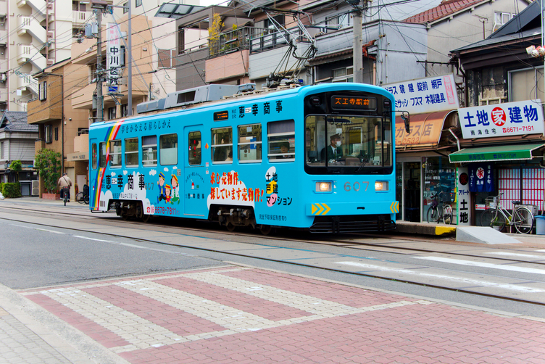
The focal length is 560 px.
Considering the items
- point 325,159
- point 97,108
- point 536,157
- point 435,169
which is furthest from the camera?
point 97,108

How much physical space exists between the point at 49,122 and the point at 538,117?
4571 cm

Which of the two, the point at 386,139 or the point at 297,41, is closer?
the point at 386,139

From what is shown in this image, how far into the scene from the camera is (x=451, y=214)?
17.9m

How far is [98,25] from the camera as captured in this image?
3300 centimetres

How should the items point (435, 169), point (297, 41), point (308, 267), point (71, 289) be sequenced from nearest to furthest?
point (71, 289) → point (308, 267) → point (435, 169) → point (297, 41)

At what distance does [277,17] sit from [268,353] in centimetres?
2613

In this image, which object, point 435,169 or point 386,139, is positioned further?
point 435,169

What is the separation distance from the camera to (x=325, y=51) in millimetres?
23078

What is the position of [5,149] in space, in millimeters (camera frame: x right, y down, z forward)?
(-27315, -3373, 56969)

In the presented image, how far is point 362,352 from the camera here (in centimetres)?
464

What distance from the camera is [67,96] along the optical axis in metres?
47.3

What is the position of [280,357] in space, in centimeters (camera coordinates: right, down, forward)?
(6, 144, 456)

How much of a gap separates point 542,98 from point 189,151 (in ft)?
33.3

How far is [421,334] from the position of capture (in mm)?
5109

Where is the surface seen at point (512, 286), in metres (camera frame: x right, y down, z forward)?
(3.19, 1.38, 7.41)

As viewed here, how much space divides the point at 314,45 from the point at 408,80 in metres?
5.60

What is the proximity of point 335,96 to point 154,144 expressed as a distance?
270 inches

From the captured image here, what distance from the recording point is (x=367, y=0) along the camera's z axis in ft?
58.6

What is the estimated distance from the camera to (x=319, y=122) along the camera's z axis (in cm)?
1226

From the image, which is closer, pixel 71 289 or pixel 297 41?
pixel 71 289

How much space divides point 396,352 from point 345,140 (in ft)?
27.0

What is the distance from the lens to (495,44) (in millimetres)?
16828
